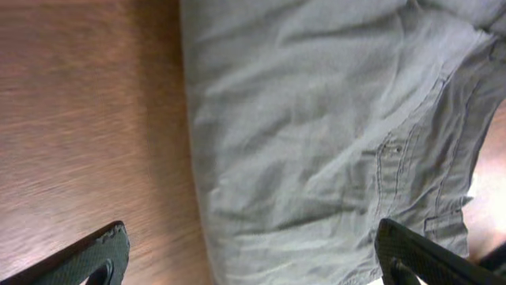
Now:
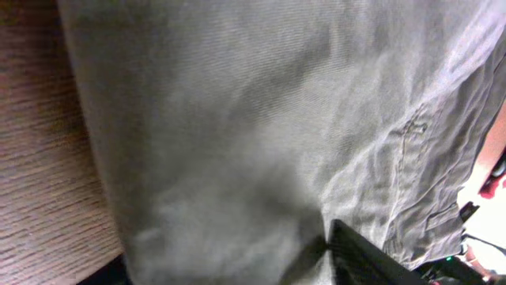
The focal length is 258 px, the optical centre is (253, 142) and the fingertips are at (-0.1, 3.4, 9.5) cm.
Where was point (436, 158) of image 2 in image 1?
[423, 171]
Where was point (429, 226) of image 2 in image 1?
[427, 227]
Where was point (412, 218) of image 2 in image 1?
[410, 220]
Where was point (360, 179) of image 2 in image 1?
[340, 183]
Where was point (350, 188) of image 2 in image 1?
[330, 188]
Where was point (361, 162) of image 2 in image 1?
[339, 172]
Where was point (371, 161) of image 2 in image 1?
[349, 171]
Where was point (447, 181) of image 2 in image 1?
[440, 191]
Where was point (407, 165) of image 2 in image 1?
[387, 175]
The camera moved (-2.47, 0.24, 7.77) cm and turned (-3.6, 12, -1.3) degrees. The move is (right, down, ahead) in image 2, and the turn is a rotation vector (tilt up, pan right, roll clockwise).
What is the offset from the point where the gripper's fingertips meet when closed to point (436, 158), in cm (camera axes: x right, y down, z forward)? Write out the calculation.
In image 1: (423, 171)
Lens distortion: small
Without the rotation = (423, 171) rotated by (3.6, -12, 1.3) degrees = (353, 155)
Shift in x = 353 − 436 = -83 px
Pixels from centre = 353 − 253 = 100 px
Depth = (focal length × move right − pixels from centre × move ahead) ÷ shift = (258 × (-2.47) − 100 × 7.77) ÷ (-83) = (-637.26 − 777) ÷ (-83) = -1414.26 ÷ (-83) = 17.0 cm
Right of the camera = (x − centre x) × depth ÷ focal length = (436 − 253) × 17.0 ÷ 258 = 12.1 cm
Down from the camera = (y − centre y) × depth ÷ focal length = (158 − 142) × 17.0 ÷ 258 = 1.1 cm
Offset = (right, down, depth) − fingertips = (12.1, 1.1, 17.0) − (-0.1, 3.4, 9.5) = (12.2, -2.3, 7.5) cm
If I closed now, would that point be between the fingertips? no
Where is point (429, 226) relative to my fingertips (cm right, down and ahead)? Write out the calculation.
In image 1: (427, 227)
Lens distortion: small
Without the rotation = (427, 227) rotated by (3.6, -12, 1.3) degrees = (354, 204)
Shift in x = 354 − 429 = -75 px
Pixels from centre = 354 − 253 = 101 px
Depth = (focal length × move right − pixels from centre × move ahead) ÷ shift = (258 × (-2.47) − 101 × 7.77) ÷ (-75) = (-637.26 − 784.77) ÷ (-75) = -1422.03 ÷ (-75) = 19.0 cm
Right of the camera ≈ 13.2 cm
Down from the camera ≈ 6.2 cm
Offset = (right, down, depth) − fingertips = (13.2, 6.2, 19.0) − (-0.1, 3.4, 9.5) = (13.3, 2.8, 9.5) cm
If I closed now, would that point be between the fingertips? no
